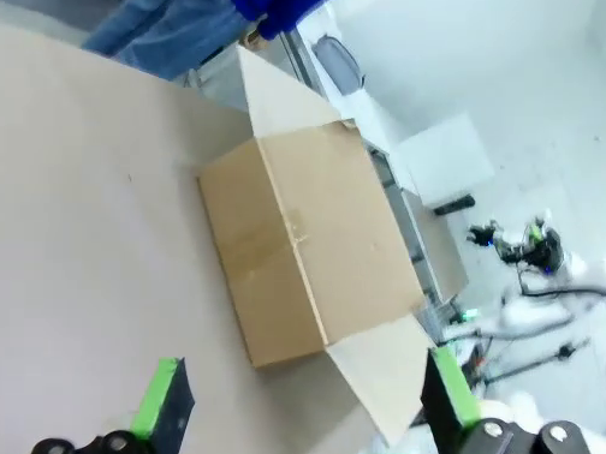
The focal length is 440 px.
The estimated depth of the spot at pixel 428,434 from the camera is 90.2 centimeters.
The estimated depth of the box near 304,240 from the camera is 46.9 centimeters.
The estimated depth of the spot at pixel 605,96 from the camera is 263.8 centimeters.
